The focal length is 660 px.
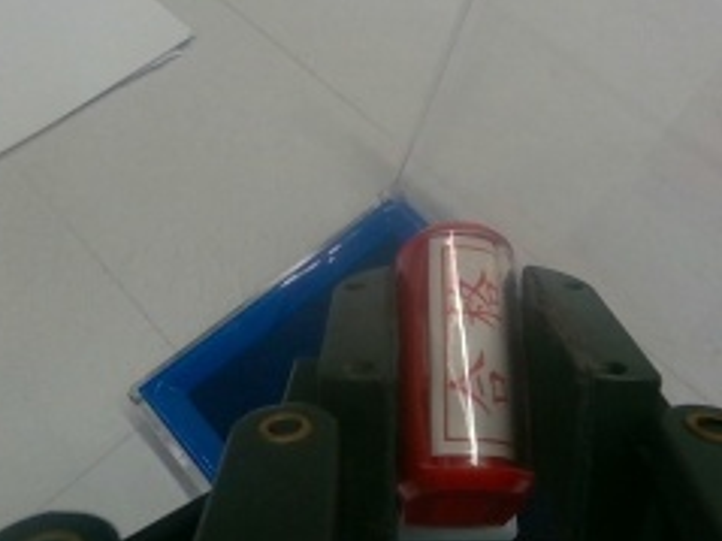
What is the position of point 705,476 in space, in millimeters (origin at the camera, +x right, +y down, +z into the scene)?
(33, 20, 60)

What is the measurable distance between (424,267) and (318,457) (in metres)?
0.042

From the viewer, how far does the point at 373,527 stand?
0.077m

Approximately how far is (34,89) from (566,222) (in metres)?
0.177

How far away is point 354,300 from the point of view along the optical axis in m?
0.096

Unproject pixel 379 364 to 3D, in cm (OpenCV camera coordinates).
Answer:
(0.2, 1.1, 7.9)

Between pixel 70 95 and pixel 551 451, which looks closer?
pixel 551 451

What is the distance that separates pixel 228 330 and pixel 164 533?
3.70 inches

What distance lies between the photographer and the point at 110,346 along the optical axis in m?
0.179

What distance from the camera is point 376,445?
7.6 cm

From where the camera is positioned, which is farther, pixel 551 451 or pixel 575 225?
pixel 575 225

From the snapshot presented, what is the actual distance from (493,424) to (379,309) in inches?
0.88

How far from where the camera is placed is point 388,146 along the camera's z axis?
20.9cm

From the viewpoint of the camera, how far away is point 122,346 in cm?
17.9

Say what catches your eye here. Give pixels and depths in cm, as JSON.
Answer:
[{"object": "red stamp", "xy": [457, 364], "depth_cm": 9.0}]

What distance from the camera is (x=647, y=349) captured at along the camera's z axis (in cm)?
17.5

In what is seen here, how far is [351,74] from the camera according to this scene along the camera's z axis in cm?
22.4

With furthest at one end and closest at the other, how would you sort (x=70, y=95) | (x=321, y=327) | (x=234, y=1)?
(x=234, y=1) → (x=70, y=95) → (x=321, y=327)
